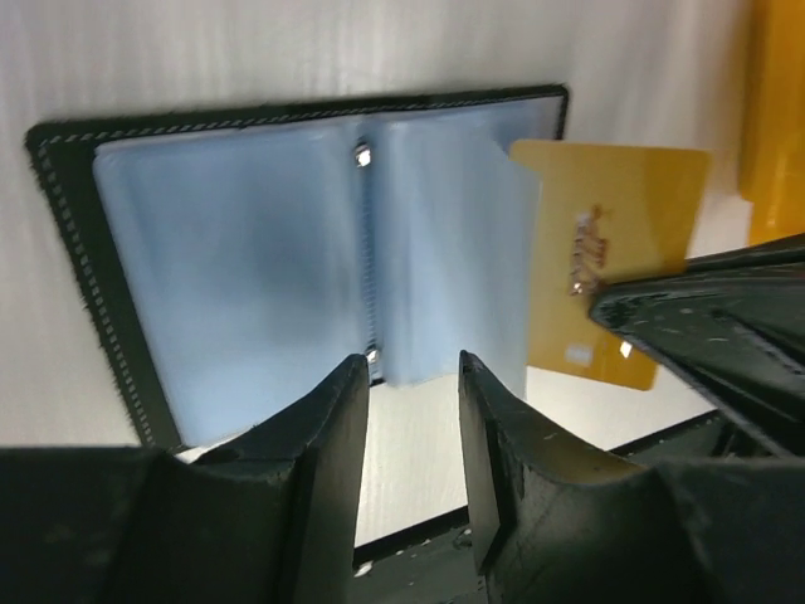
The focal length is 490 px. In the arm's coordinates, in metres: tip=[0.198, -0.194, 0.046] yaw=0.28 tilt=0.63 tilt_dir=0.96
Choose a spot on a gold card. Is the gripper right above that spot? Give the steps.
Gold card: at (616, 217)
Going straight down, the gripper lands at: (376, 328)
Error right in the picture ≈ 0.062 m
Error up in the picture ≈ 0.041 m
Picture right, in the arm's axes = (cos(yaw), sin(yaw)) = (cos(0.28), sin(0.28)) = (0.961, 0.276)
Picture up, in the arm's axes = (-sin(yaw), cos(yaw)) = (-0.276, 0.961)
Move = error right * picture right + error up * picture up = 0.062 * (0.961, 0.276) + 0.041 * (-0.276, 0.961) = (0.048, 0.057) m
New position = tip + move = (0.198, -0.194) + (0.048, 0.057) = (0.246, -0.137) m
Distance to move = sqrt(0.048^2 + 0.057^2) = 0.075 m
Lined up (within 0.02 m)? 0.075 >= 0.02, so no
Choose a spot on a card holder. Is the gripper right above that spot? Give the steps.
Card holder: at (235, 244)
Going straight down, the gripper lands at: (376, 328)
Error right in the picture ≈ -0.041 m
Error up in the picture ≈ 0.038 m
Picture right, in the arm's axes = (cos(yaw), sin(yaw)) = (cos(0.28), sin(0.28)) = (0.961, 0.276)
Picture up, in the arm's axes = (-sin(yaw), cos(yaw)) = (-0.276, 0.961)
Move = error right * picture right + error up * picture up = -0.041 * (0.961, 0.276) + 0.038 * (-0.276, 0.961) = (-0.050, 0.025) m
New position = tip + move = (0.198, -0.194) + (-0.050, 0.025) = (0.148, -0.169) m
Distance to move = sqrt((-0.050)^2 + 0.025^2) = 0.056 m
Lined up (within 0.02 m)? 0.056 >= 0.02, so no
